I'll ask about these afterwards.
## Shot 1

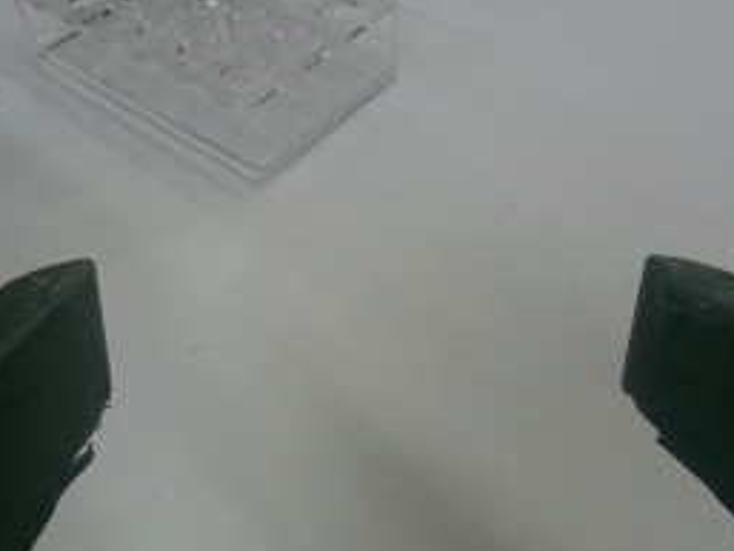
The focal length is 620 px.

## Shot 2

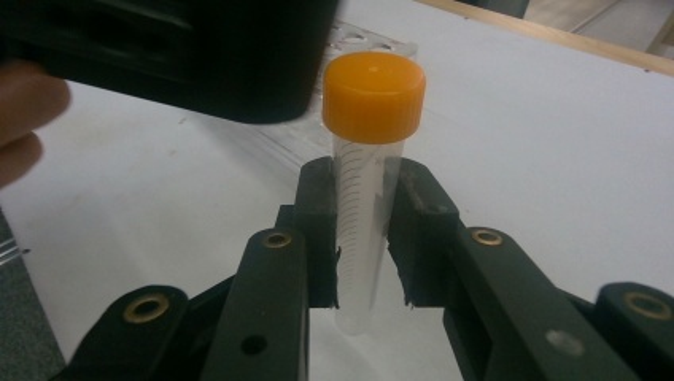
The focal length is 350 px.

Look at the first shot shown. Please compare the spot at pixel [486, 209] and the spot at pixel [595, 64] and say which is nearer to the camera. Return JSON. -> {"result": "spot at pixel [486, 209]"}
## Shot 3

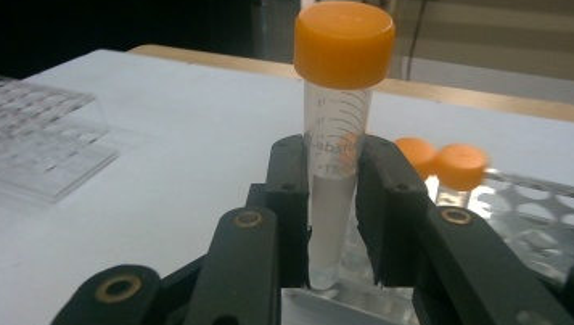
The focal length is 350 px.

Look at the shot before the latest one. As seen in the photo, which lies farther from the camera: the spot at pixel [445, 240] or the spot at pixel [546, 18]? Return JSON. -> {"result": "spot at pixel [546, 18]"}
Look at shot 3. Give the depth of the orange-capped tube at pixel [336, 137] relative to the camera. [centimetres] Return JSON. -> {"result_cm": 7.6}
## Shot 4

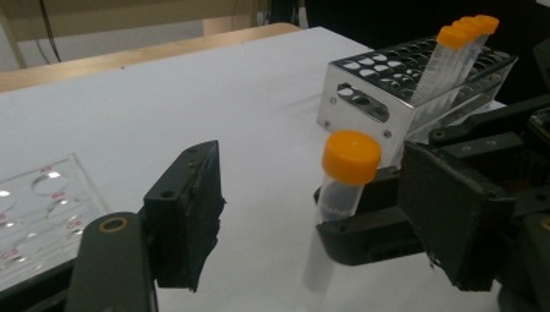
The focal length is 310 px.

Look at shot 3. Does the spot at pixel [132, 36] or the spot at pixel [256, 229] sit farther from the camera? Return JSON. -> {"result": "spot at pixel [132, 36]"}
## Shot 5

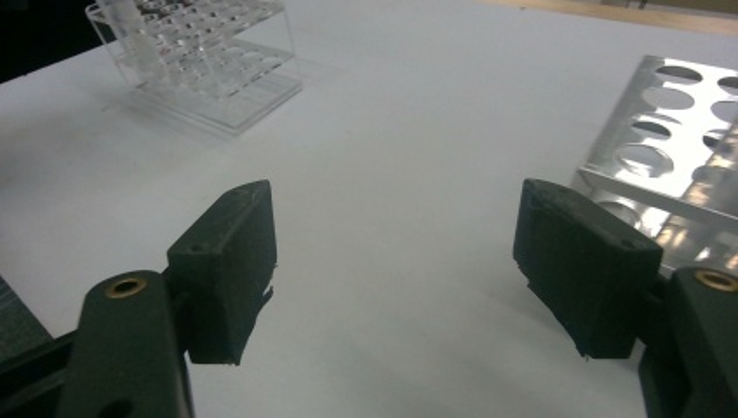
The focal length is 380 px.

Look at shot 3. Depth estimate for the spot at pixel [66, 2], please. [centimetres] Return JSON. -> {"result_cm": 118.1}
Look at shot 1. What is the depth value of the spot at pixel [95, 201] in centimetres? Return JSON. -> {"result_cm": 22.5}
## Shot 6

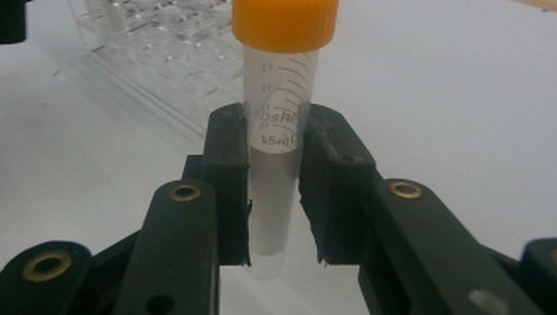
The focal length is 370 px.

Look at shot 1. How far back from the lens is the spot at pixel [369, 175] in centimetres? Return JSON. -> {"result_cm": 22.6}
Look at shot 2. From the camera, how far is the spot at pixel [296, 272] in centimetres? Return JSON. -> {"result_cm": 6.3}
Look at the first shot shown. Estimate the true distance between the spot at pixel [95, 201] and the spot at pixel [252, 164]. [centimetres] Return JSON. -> {"result_cm": 6.0}
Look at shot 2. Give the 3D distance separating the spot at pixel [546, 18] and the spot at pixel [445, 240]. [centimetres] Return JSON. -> {"result_cm": 274.6}
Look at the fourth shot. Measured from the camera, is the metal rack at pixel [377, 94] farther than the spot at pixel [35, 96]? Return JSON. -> {"result": false}
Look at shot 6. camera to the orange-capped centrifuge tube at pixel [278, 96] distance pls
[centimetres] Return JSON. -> {"result_cm": 7.2}
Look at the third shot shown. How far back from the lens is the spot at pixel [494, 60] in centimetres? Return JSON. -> {"result_cm": 138.5}
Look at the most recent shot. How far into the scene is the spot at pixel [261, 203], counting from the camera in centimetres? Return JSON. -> {"result_cm": 10.2}
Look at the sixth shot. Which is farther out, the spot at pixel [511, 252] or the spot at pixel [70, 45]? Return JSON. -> {"result": "spot at pixel [70, 45]"}
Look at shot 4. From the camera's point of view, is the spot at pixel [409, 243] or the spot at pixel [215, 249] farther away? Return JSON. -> {"result": "spot at pixel [215, 249]"}
